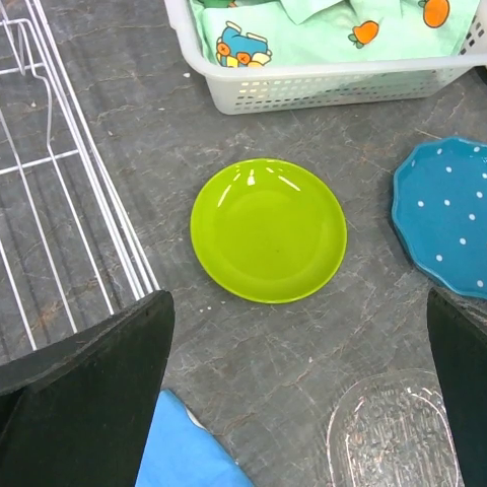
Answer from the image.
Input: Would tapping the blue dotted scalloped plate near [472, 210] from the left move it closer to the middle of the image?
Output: No.
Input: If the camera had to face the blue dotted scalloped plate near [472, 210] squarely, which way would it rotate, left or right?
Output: Right.
